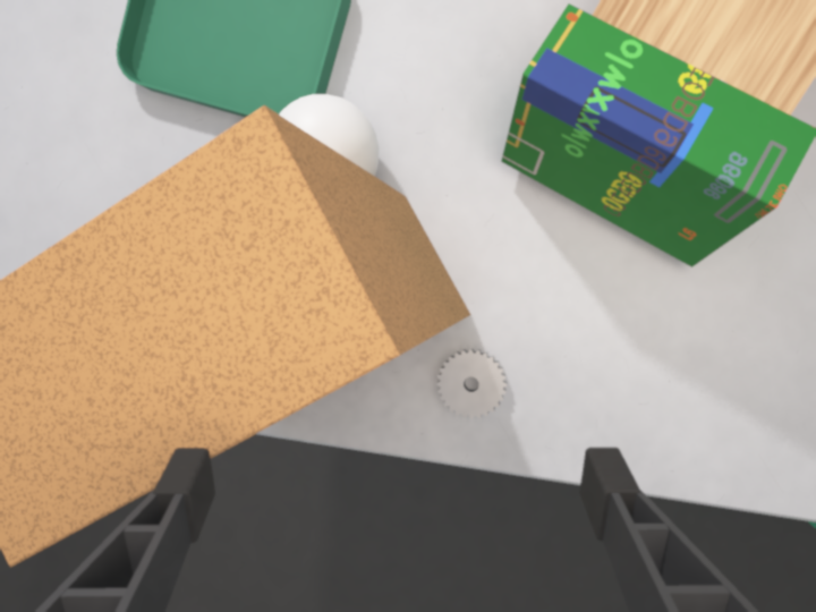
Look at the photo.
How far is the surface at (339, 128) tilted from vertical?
53 degrees
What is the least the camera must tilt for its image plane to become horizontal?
11 degrees
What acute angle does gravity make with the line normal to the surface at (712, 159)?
18 degrees
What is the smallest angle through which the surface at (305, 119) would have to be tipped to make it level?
22 degrees
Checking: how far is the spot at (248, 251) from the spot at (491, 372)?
23cm
